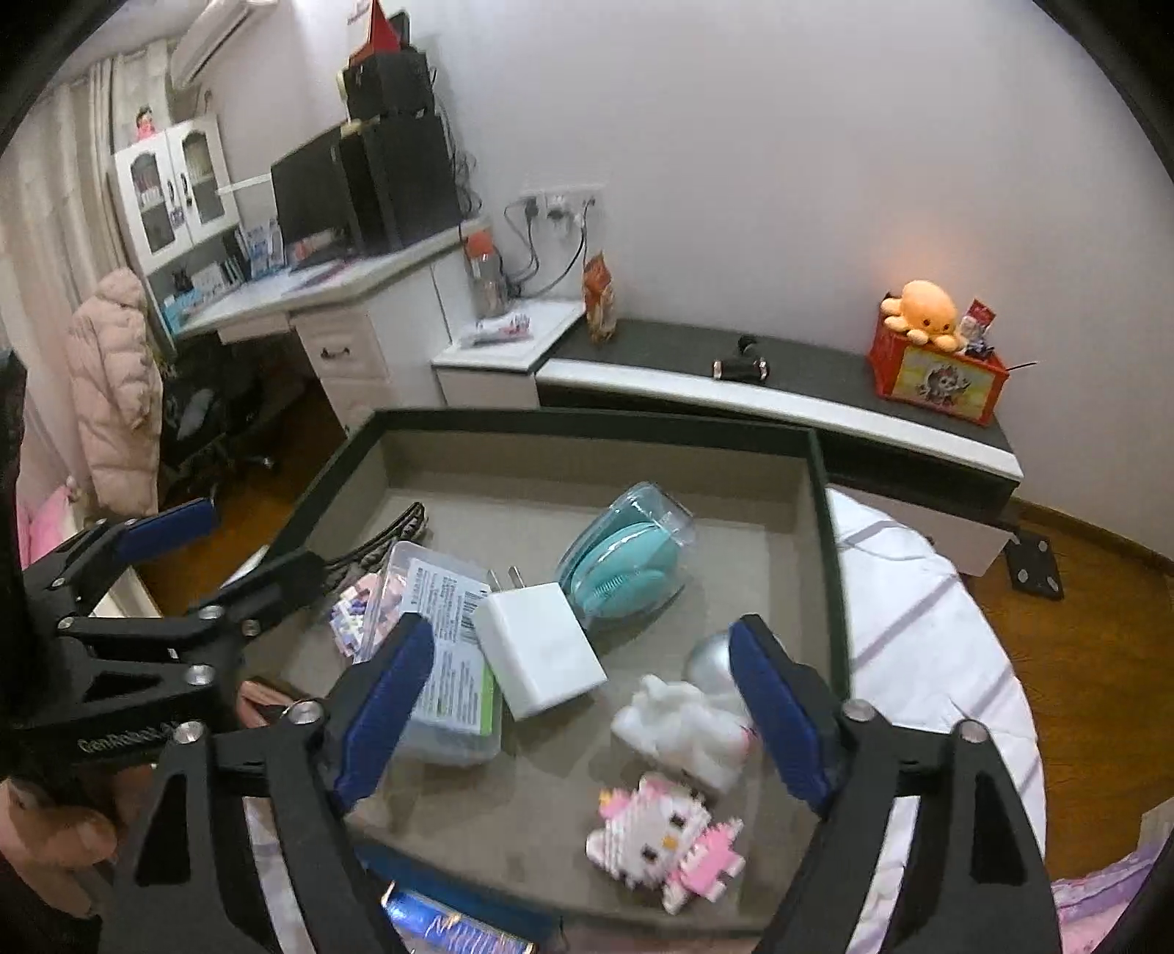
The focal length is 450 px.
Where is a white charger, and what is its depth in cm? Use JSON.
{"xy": [540, 654], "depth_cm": 16.5}
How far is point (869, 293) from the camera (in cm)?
86.5
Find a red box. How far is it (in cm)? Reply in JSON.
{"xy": [927, 379], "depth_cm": 75.3}
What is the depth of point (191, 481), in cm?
149.6
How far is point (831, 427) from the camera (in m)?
0.792
